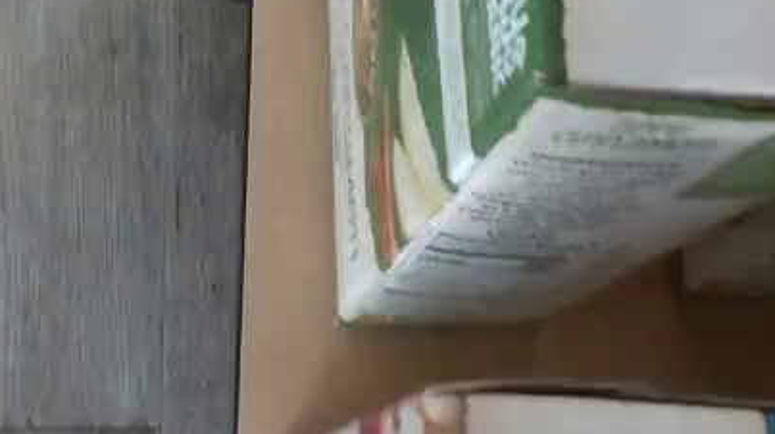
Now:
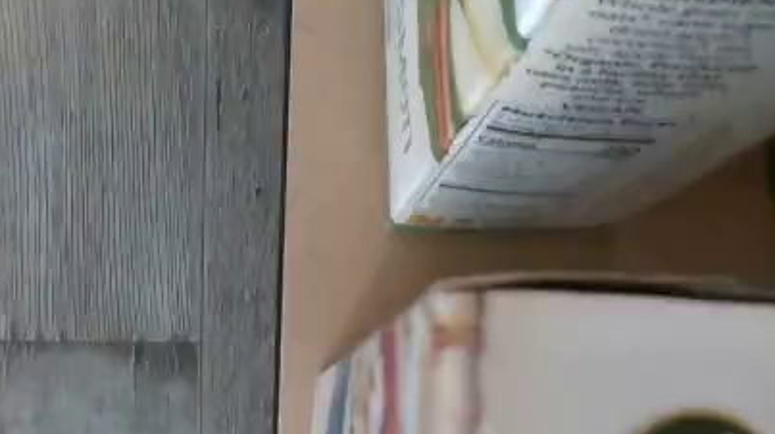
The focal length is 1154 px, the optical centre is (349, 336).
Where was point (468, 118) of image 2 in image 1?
[409, 239]
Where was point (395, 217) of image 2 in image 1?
[342, 315]
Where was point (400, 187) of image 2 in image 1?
[348, 289]
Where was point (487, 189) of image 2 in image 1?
[425, 294]
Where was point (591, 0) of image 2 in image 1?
[508, 163]
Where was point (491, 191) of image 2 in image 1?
[428, 295]
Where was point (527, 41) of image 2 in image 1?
[458, 187]
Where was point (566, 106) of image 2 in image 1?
[491, 234]
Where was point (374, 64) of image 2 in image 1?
[322, 179]
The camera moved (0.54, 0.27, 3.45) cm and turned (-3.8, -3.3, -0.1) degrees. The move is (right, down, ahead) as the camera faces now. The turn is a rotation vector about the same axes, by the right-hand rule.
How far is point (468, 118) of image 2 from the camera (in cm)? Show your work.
Match in image 1: (409, 239)
Lens distortion: small
Without the rotation = (409, 239) rotated by (3.8, 3.3, 0.1) degrees = (477, 161)
Shift in y = 161 - 118 = 43 px
Pixels from centre = 161 - 336 = -175 px
Depth = (focal length × move down - pixels from centre × move ahead) / shift = (1154 × 0.27 - (-175) × 3.45) / 43 = (311.58 - (-603.75)) / 43 = 915.33 / 43 = 21.3 cm
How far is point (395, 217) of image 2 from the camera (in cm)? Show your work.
Match in image 1: (342, 315)
Lens distortion: small
Without the rotation = (342, 315) rotated by (3.8, 3.3, 0.1) degrees = (409, 238)
Shift in y = 238 - 217 = 21 px
Pixels from centre = 238 - 336 = -98 px
Depth = (focal length × move down - pixels from centre × move ahead) / shift = (1154 × 0.27 - (-98) × 3.45) / 21 = (311.58 - (-338.1)) / 21 = 649.68 / 21 = 30.9 cm
